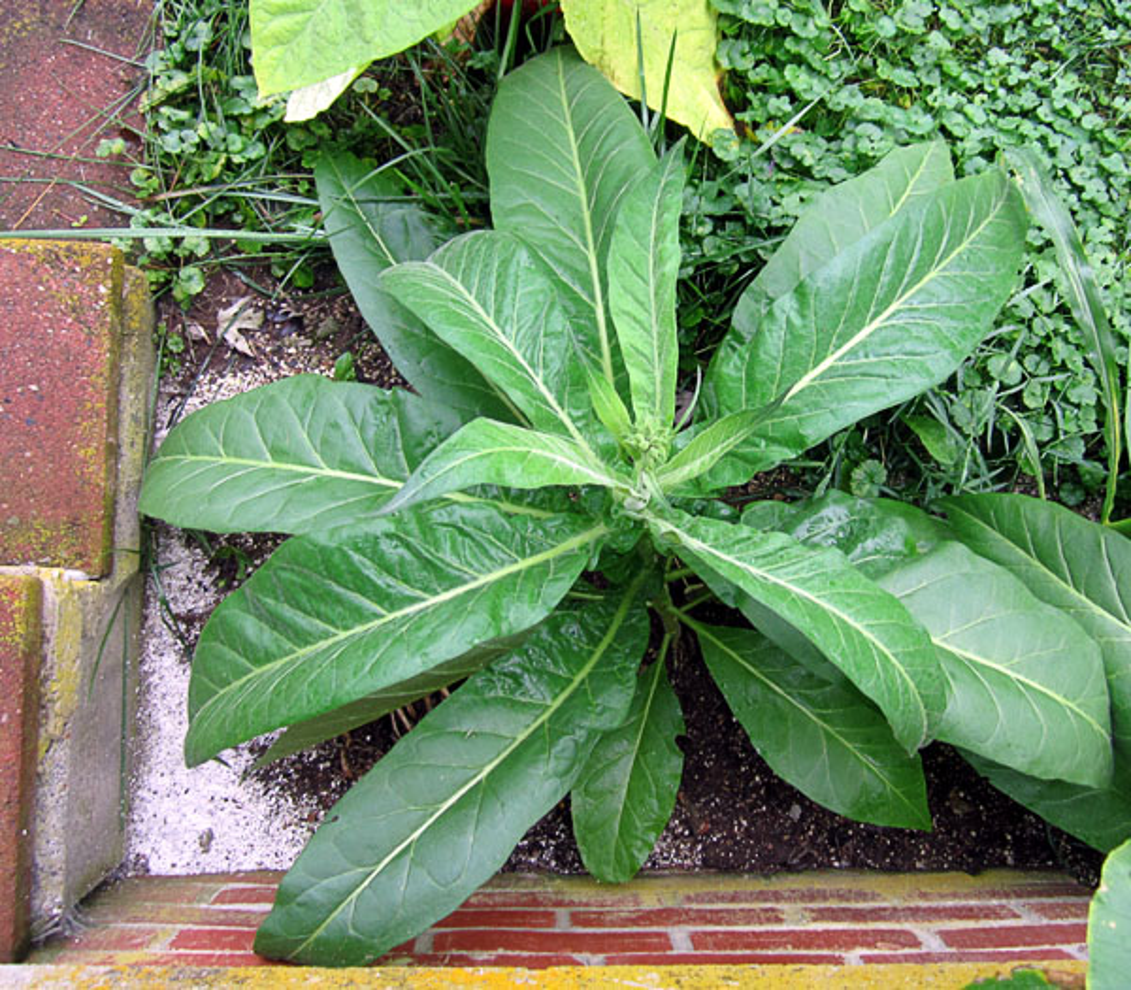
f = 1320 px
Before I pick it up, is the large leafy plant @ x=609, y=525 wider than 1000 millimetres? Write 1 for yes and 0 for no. 0
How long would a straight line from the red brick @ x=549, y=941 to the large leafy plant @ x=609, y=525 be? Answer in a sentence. The large leafy plant @ x=609, y=525 lies at a distance from the red brick @ x=549, y=941 of about 343 millimetres.
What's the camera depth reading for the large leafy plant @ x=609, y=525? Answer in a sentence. The range from the camera to the large leafy plant @ x=609, y=525 is 1040 millimetres.
